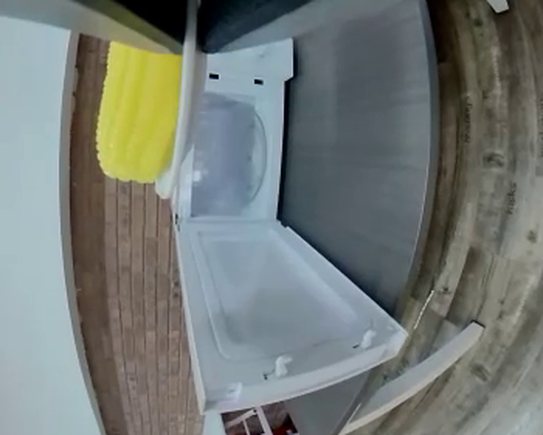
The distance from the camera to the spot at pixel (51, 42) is 16.5 inches.
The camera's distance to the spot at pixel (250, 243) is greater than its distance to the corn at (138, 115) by 13.6 inches.
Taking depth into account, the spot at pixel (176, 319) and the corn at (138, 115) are 46.6 inches apart.
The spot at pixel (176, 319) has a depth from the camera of 42.4 inches.
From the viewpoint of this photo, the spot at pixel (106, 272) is 34.3 inches away.
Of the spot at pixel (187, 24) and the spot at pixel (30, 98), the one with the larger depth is the spot at pixel (30, 98).
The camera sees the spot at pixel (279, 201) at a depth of 22.5 inches.
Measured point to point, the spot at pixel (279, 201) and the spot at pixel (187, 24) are 19.8 inches apart.
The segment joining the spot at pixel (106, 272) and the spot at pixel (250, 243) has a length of 32.0 inches.
